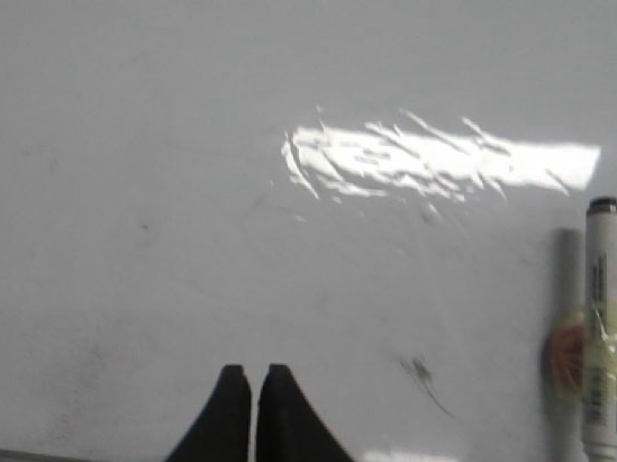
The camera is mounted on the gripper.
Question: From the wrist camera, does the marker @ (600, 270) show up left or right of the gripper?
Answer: right

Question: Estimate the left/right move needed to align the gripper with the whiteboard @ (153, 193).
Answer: left by 0.047 m

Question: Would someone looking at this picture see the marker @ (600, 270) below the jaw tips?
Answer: no

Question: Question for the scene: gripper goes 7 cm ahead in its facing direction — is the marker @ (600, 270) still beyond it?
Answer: yes

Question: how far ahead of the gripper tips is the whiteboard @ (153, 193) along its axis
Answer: about 0.160 m

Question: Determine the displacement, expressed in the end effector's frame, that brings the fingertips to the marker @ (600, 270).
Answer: right by 0.156 m, then down by 0.026 m, then forward by 0.132 m

